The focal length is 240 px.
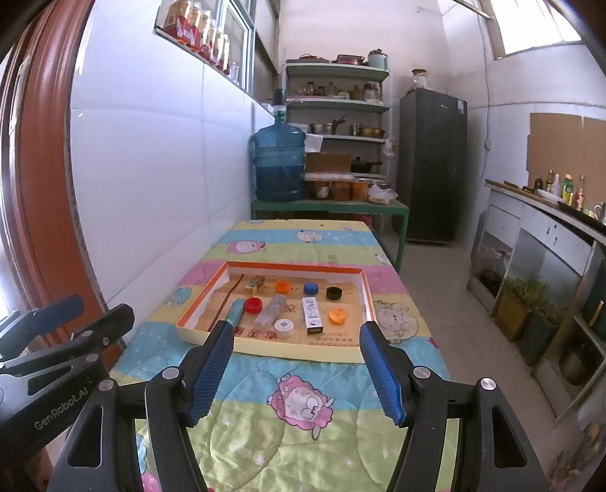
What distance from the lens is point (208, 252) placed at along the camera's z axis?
2.117ft

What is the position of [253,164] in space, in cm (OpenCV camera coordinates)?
(-25.5, -43.0, 118.6)

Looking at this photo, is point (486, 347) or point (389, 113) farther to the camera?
point (389, 113)

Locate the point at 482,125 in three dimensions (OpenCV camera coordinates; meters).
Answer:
(1.684, -1.167, 1.570)

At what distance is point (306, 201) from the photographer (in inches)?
47.52

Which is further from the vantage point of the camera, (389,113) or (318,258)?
(389,113)

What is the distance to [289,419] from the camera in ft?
0.719

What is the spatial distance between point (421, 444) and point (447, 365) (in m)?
1.108

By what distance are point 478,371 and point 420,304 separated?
565 millimetres

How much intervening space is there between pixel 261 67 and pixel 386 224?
2.015 metres

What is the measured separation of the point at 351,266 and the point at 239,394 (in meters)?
0.403

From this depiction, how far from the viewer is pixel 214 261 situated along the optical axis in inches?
23.10

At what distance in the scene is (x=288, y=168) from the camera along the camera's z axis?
1.170 metres

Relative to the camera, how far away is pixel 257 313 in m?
0.395

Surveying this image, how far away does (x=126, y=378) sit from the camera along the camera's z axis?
233 mm

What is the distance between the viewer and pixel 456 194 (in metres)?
1.936

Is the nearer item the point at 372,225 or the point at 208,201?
the point at 208,201

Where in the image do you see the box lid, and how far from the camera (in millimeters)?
[299,351], 297 millimeters

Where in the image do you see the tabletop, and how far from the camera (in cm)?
(303, 435), 20.0 cm
